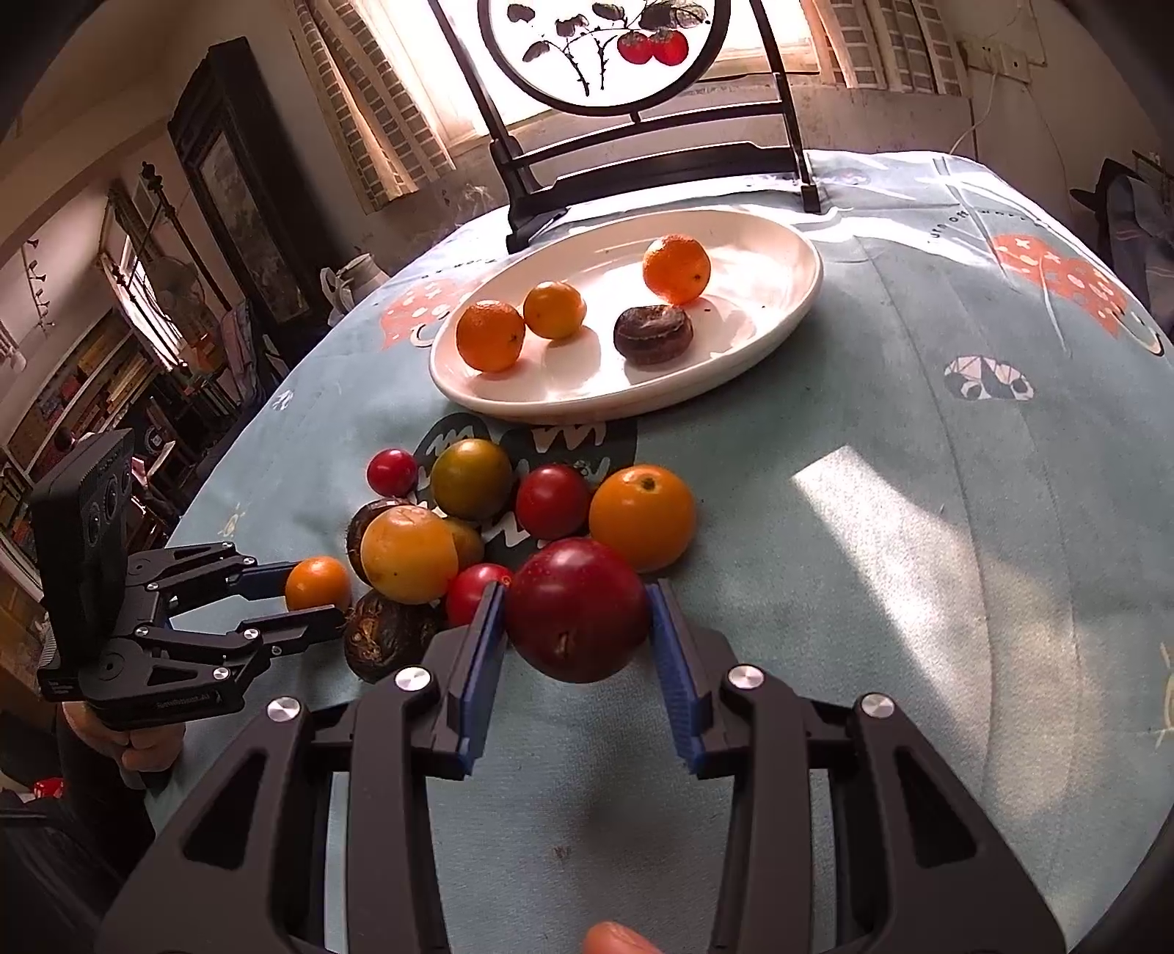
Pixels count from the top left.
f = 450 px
Q: Suppose a cable pulls the dark red plum and the small orange at (316, 583) toward the lens at the same speed. Does the dark red plum arrive first?
a. no
b. yes
A: b
Q: Suppose the dark red plum is moved to where the small orange at (316, 583) now sits. Which way does it go in the image, right or left?
a. right
b. left
A: b
Q: Is the small orange at (316, 583)'s pixel column index in the image higher than the dark red plum's?
a. yes
b. no
A: b
